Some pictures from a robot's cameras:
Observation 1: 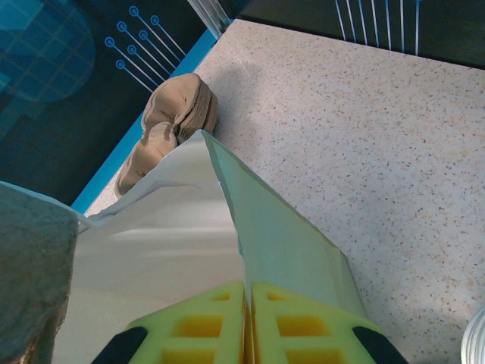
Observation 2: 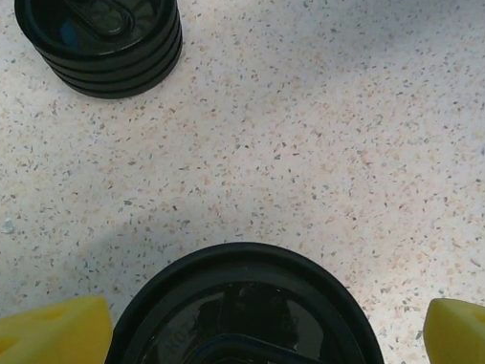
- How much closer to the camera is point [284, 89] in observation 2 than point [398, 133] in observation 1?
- 97 mm
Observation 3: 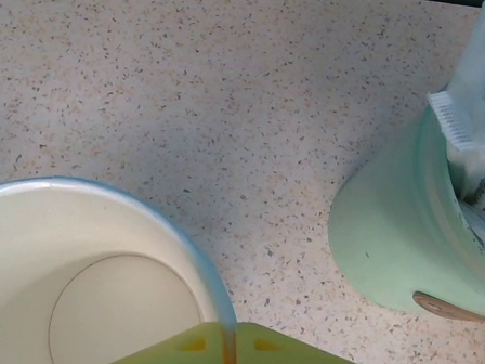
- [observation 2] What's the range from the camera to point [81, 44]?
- 224 mm
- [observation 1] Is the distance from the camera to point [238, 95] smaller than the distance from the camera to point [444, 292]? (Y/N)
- N
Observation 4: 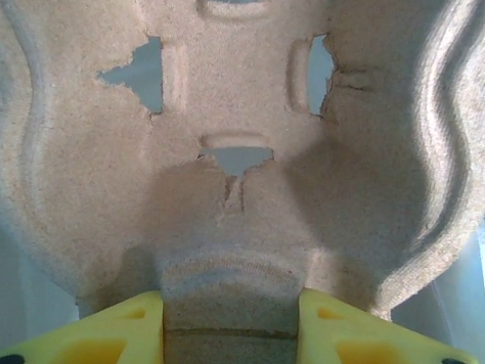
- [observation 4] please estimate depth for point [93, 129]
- 95 mm
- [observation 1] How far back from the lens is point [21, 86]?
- 496 mm
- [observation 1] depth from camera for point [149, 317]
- 67 mm
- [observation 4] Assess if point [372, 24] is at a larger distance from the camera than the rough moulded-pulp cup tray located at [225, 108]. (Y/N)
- N
